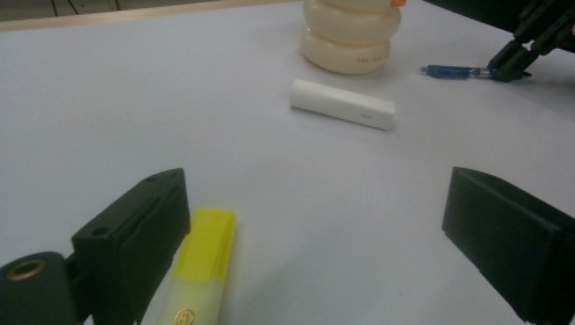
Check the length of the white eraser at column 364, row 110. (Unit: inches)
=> 3.4
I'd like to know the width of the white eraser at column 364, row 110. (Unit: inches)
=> 0.9
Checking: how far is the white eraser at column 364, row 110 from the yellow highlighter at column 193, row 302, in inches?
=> 7.5
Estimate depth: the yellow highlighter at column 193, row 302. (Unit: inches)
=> 5.0
